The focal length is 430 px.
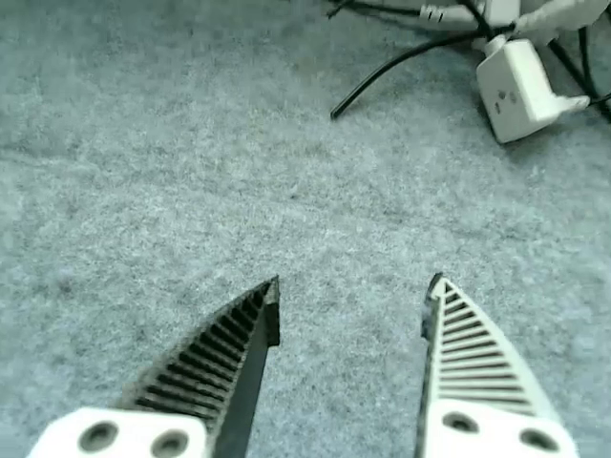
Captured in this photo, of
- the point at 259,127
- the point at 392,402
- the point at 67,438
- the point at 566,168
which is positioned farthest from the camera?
the point at 566,168

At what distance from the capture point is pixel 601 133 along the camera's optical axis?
0.28m

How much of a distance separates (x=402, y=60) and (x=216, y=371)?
0.776 feet

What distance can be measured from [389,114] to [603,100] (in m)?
0.15

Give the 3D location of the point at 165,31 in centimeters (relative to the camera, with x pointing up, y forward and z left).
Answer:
(11.5, 25.3, 8.2)

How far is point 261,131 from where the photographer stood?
23.2 centimetres

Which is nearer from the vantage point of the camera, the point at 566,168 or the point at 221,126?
the point at 221,126

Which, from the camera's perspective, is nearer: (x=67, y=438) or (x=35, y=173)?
(x=67, y=438)

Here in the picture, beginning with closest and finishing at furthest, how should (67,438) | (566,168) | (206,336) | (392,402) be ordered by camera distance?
(67,438)
(206,336)
(392,402)
(566,168)

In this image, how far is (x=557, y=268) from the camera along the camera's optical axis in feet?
0.73

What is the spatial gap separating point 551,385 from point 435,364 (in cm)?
13.8

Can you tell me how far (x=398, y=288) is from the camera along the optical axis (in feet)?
0.67

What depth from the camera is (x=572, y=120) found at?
276 mm

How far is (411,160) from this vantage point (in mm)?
241

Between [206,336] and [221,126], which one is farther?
[221,126]

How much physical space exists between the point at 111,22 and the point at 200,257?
0.516ft

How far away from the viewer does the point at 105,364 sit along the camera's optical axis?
0.552 feet

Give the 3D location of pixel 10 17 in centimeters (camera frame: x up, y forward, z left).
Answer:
(11.8, 23.9, 16.6)

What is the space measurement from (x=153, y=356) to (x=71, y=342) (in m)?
0.03

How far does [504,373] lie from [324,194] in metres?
0.14

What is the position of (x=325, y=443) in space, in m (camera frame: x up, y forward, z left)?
(-0.084, 0.169, -0.008)

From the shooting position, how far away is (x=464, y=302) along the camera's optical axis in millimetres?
113

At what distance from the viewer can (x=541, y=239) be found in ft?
0.75
